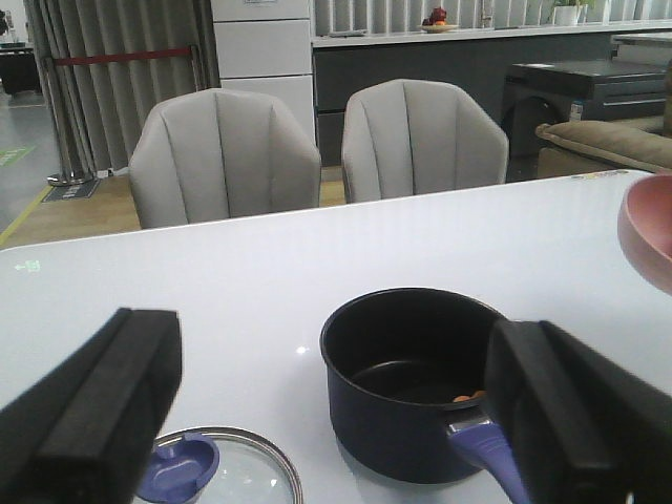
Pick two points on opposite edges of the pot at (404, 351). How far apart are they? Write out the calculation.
Actual size ~ 17.1 cm
Edge pixels: (406, 288), (432, 483)
Apparent size = sqrt((432 - 406)**2 + (483 - 288)**2) = 197 px
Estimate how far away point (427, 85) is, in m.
1.422
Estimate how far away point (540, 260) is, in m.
0.746
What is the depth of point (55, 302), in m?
0.677
